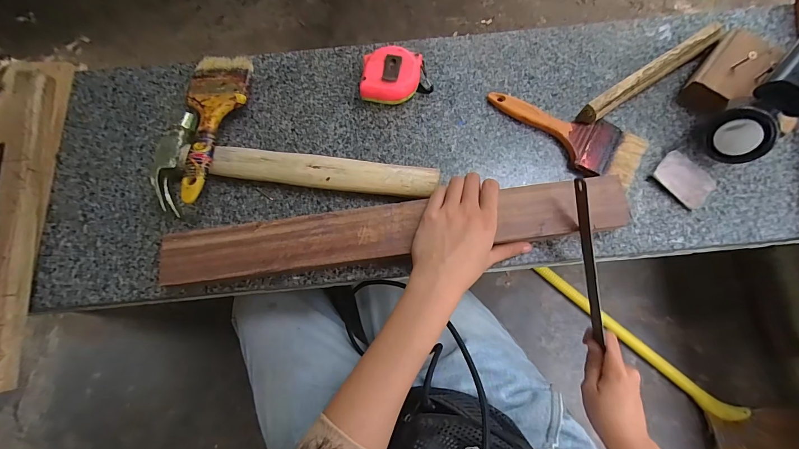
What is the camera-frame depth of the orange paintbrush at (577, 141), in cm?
41.1
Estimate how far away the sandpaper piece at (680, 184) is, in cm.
39.8
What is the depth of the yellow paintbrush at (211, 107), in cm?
39.9
